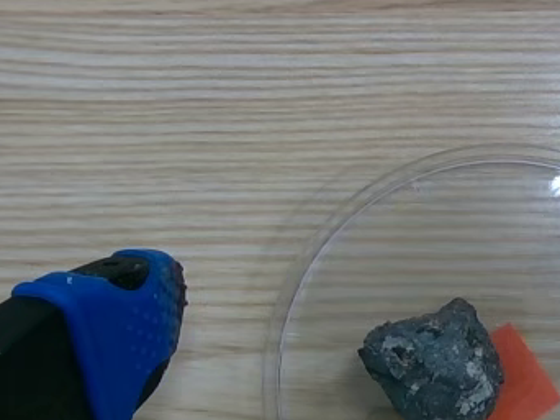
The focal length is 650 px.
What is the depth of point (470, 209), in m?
0.132
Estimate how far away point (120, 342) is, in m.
0.100
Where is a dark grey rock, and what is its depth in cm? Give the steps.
Position in the image: (436, 366)
Edges: (390, 398), (494, 346)
Span in pixels = √((494 − 390)² + (398 − 346)²) = 116 px
Physical span ≈ 2.2 cm
Distance from the camera = focal length × physical span ÷ span in pixels = 650 × 2.2 ÷ 116 = 12.3 cm
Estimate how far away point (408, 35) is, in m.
0.138
